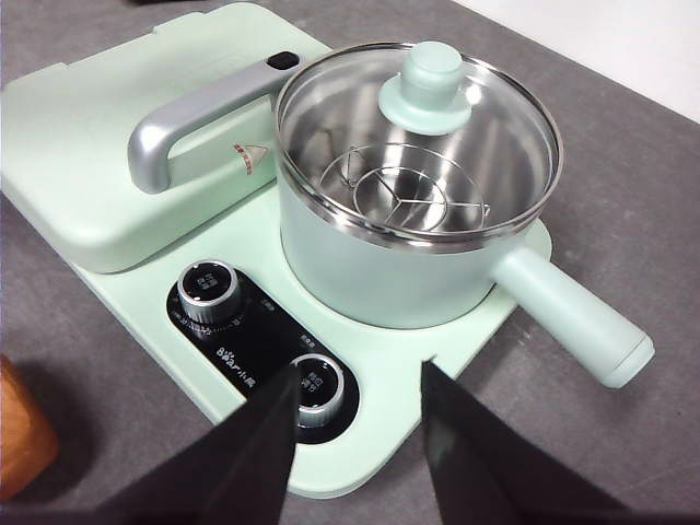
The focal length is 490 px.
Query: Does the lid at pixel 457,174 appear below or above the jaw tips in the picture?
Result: above
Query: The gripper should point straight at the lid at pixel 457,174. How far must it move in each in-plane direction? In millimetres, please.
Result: 64 mm to the right; 9 mm up
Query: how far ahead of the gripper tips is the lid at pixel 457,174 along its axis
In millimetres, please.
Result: 214 mm
